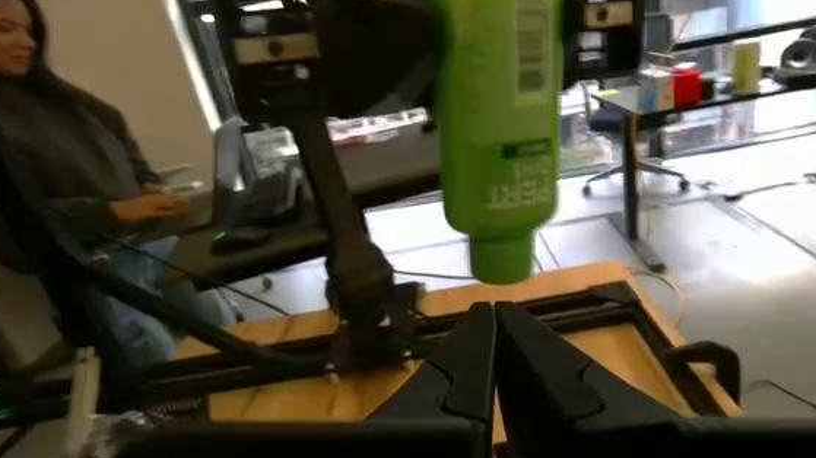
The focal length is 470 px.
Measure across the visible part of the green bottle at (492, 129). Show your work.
Actual size ≈ 3.6 cm
Endpoints: (440, 129), (558, 129)
Size in the image = 558 − 440 = 118 px
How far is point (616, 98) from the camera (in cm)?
235.2
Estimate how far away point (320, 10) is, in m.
0.18
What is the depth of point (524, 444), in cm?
7.8
